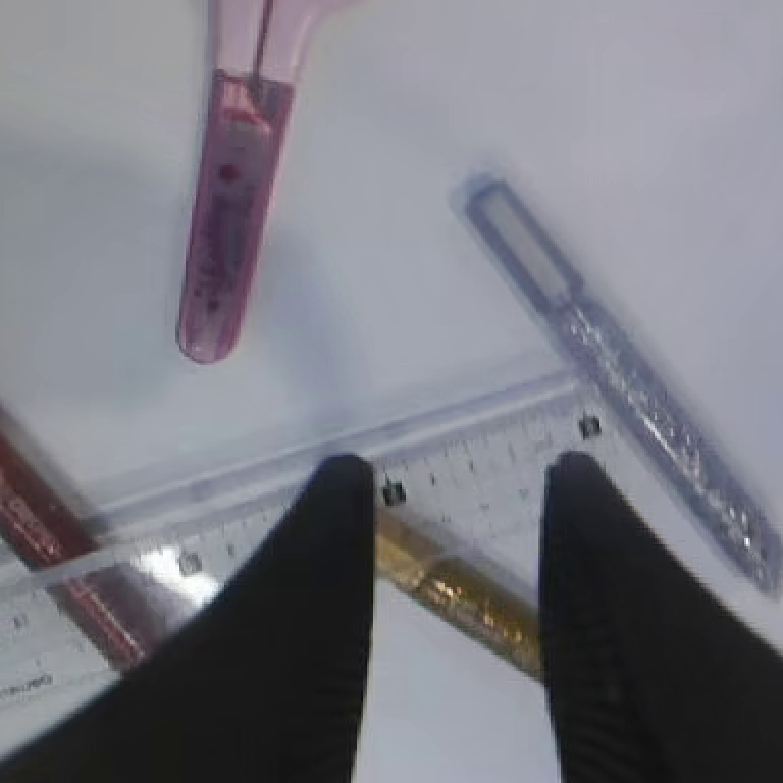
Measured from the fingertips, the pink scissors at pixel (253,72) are 13.8 cm away.
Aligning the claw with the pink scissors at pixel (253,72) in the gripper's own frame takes 4.6 cm left and 3.1 cm up.
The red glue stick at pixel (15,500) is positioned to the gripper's left.
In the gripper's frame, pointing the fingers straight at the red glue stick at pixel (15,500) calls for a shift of 10.1 cm left and 6.3 cm down.
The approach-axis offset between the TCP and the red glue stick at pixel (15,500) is 9.6 cm.
